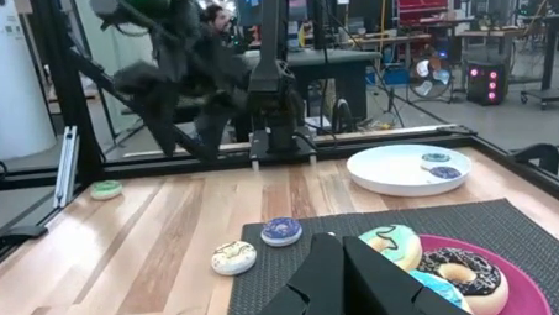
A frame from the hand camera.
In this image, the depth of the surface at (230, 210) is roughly 58.4 cm.
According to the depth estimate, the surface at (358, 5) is 346.9 cm from the camera.
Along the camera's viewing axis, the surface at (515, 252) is 40.3 cm out.
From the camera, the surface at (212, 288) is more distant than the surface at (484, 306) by 10.8 cm.
